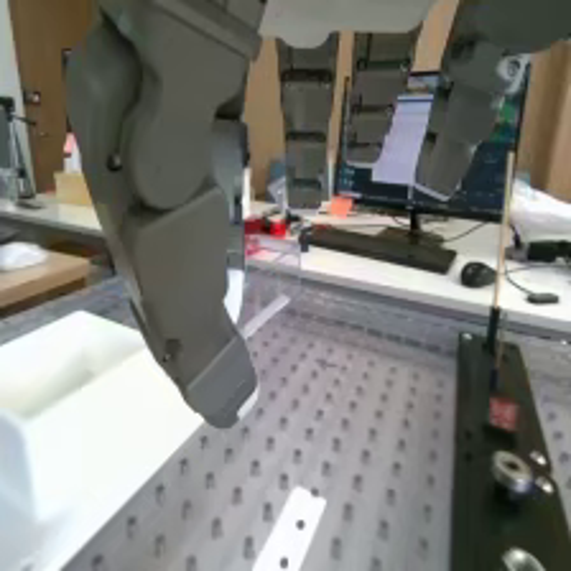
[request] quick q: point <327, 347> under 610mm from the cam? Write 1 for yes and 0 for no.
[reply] 1
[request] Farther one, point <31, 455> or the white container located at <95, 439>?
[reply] The white container located at <95, 439>.
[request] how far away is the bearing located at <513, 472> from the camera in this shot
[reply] 238mm.
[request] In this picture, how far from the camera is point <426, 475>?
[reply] 266mm.
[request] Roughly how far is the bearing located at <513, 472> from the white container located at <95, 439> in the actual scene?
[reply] 287mm.
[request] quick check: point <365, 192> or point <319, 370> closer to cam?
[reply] Point <319, 370>.
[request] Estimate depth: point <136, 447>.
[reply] 264mm.
